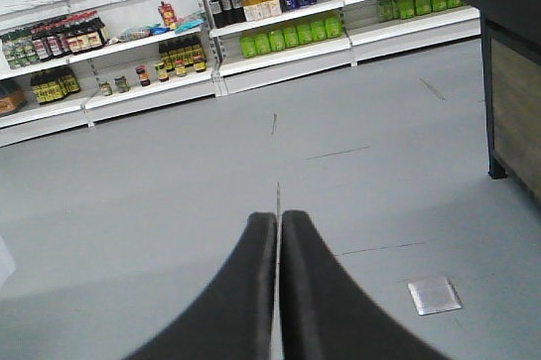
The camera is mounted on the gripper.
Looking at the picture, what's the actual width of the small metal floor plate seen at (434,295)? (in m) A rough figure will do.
0.1 meters

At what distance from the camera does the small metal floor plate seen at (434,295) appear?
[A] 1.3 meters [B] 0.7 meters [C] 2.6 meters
A

